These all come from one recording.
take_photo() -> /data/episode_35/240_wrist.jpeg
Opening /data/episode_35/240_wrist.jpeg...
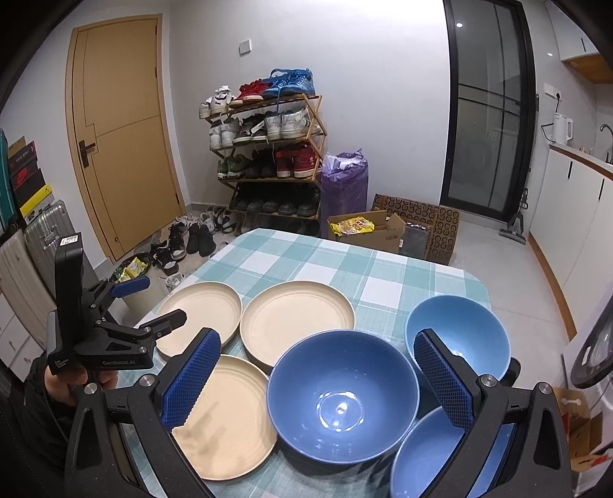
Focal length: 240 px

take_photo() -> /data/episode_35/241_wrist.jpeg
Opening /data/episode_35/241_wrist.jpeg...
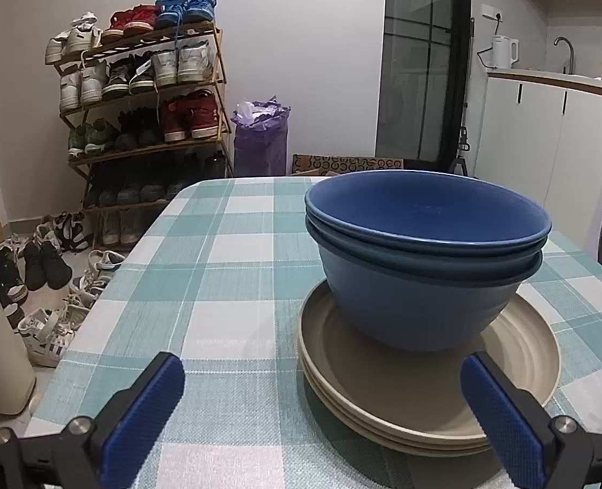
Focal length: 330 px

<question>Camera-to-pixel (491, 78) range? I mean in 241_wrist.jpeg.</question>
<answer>173.0 centimeters</answer>
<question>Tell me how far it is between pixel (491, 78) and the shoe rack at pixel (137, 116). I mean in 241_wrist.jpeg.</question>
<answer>208.1 centimeters</answer>
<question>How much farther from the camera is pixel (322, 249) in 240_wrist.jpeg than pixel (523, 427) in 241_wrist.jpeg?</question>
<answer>53.6 centimeters</answer>
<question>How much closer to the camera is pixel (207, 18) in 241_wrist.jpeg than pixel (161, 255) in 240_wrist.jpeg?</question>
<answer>39.9 centimeters</answer>
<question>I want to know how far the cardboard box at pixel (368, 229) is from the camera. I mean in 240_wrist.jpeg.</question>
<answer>97.2 centimeters</answer>
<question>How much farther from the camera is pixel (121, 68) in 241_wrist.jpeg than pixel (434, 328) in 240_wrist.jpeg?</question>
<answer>62.8 centimeters</answer>
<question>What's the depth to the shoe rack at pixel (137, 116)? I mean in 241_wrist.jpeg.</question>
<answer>110.9 centimeters</answer>
